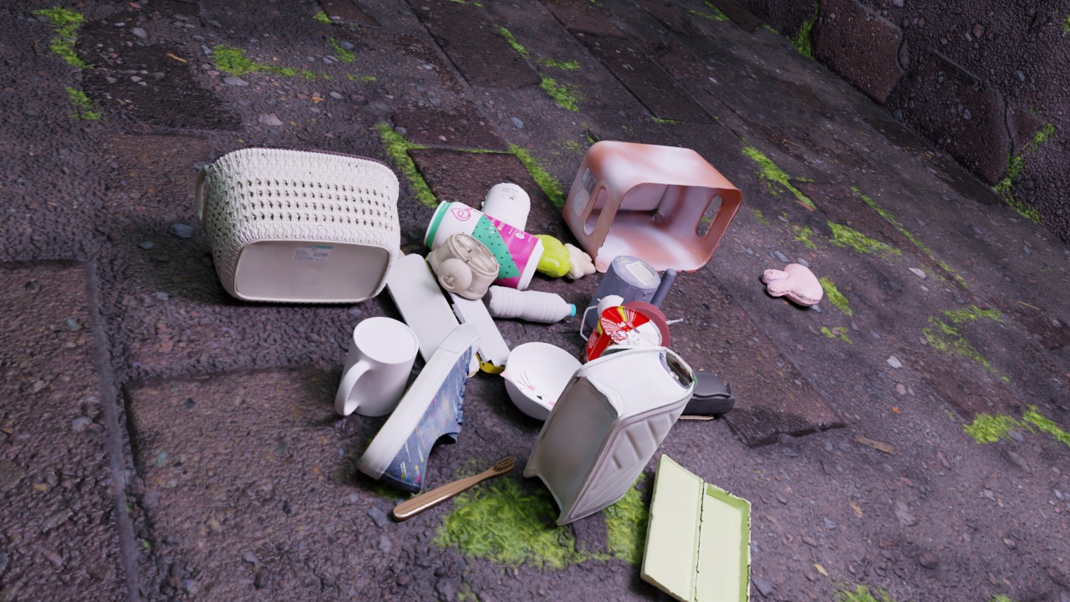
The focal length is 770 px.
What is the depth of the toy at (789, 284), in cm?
143.5
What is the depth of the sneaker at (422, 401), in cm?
87.3
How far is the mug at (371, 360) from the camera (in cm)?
86.9
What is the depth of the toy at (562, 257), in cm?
123.6
